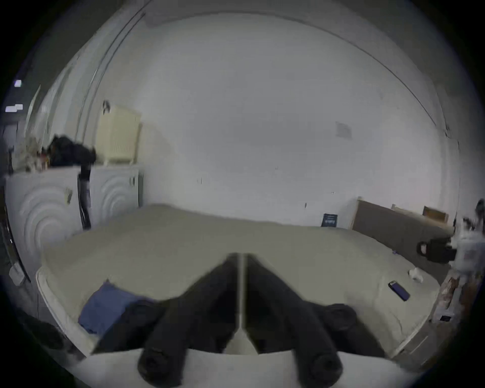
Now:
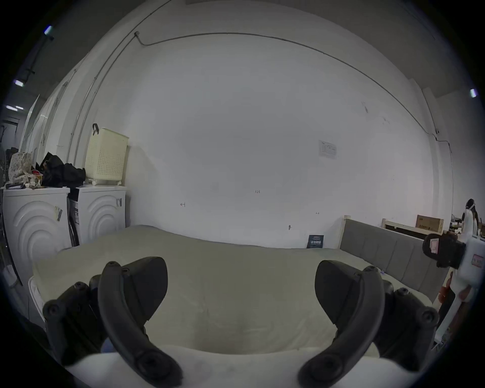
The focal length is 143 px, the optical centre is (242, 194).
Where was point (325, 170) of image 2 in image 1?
[340, 150]
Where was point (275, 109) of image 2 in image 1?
[293, 88]
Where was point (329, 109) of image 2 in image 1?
[344, 92]
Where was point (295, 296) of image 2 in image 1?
[319, 268]
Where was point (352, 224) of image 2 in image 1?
[365, 205]
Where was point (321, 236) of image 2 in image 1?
[335, 216]
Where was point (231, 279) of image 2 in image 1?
[256, 251]
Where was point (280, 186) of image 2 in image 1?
[297, 163]
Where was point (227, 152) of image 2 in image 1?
[246, 127]
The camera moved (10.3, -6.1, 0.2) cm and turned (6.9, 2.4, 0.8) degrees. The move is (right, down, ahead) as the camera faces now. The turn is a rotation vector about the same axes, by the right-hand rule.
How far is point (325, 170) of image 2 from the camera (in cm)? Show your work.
In image 1: (340, 150)
Lens distortion: too large to triangulate
Depth by eye: about 123.9 cm
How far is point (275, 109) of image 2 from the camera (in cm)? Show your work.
In image 1: (293, 88)
Lens distortion: too large to triangulate
Depth by eye: about 120.9 cm
